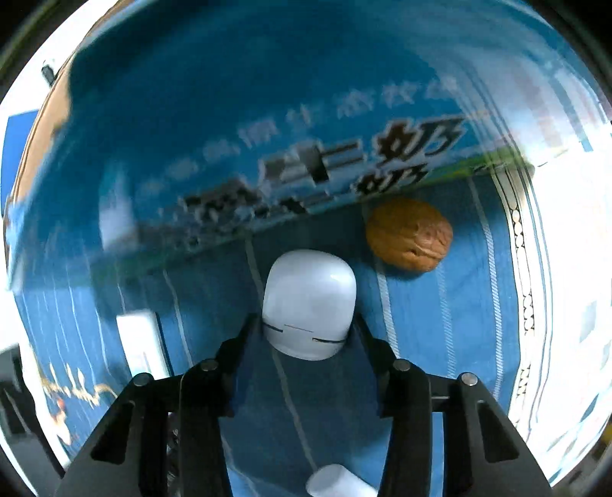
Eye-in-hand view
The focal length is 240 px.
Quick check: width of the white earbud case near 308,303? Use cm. 3.9 cm
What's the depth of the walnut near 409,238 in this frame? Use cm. 9.2 cm
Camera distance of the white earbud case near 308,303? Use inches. 3.8 in
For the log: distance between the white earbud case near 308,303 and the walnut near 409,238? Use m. 0.050 m
